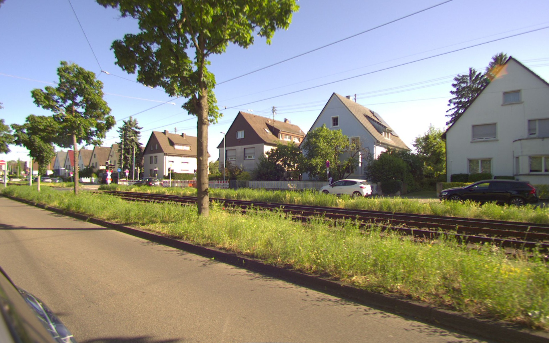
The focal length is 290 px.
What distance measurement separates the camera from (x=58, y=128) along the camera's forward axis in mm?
13929

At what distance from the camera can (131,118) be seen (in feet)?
202

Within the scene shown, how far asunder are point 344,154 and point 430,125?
20.9 m

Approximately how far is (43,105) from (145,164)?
52882mm

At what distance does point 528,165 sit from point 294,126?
123ft

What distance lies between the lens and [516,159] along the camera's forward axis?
22369 millimetres

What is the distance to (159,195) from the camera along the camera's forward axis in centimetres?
2492

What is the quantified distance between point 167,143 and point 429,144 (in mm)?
49833

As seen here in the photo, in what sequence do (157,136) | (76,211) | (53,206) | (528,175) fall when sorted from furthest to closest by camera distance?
1. (157,136)
2. (528,175)
3. (53,206)
4. (76,211)

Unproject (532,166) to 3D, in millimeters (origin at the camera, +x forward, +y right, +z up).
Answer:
(21337, 19640, 278)

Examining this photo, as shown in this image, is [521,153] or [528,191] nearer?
[528,191]

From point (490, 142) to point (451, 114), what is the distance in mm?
39340

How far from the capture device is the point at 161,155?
5950cm

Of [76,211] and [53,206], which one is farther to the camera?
[53,206]

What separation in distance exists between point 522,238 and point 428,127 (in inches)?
1598

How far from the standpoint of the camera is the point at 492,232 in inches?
310

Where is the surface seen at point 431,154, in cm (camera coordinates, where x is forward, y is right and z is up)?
(3886, 2202, 215)

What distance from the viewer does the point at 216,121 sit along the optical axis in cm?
820

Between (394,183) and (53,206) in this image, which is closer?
(53,206)

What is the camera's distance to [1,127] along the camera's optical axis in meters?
40.5

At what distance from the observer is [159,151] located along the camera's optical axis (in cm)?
6007

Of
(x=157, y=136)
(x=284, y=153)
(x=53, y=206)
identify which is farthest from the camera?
(x=157, y=136)

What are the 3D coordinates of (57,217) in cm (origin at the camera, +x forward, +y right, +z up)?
(1094, -815, -174)
